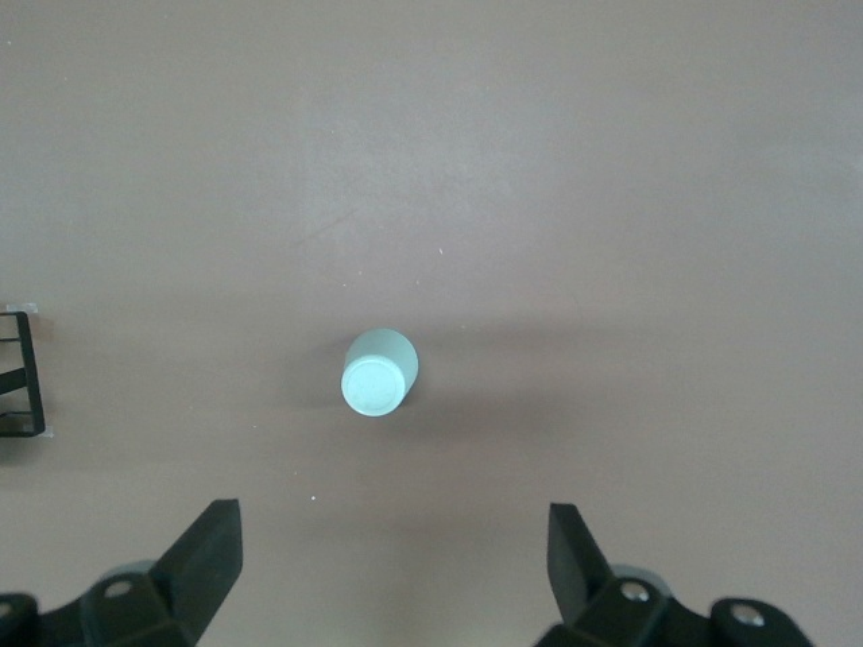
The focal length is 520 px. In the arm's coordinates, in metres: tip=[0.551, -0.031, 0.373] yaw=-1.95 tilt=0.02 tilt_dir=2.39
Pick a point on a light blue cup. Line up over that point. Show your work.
Light blue cup: pixel (382, 363)
Where the gripper would land: (423, 335)
Gap right in the image ≈ -0.035 m
Gap up in the image ≈ -0.011 m
Image right, in the arm's axes = (cos(yaw), sin(yaw)) = (cos(-1.95), sin(-1.95)) = (-0.370, -0.929)
Image up, in the arm's axes = (-sin(yaw), cos(yaw)) = (0.929, -0.370)
Move = gap right × image right + gap up × image up = -0.035 × (-0.370, -0.929) + (-0.011) × (0.929, -0.370) = (0.003, 0.037) m
Target = tip + move = (0.551, -0.031) + (0.003, 0.037) = (0.554, 0.006) m
Length of the move = √(0.003² + 0.037²) = 0.037 m
Lined up before moving (within 0.02 m)? 0.037 ≥ 0.02, so no
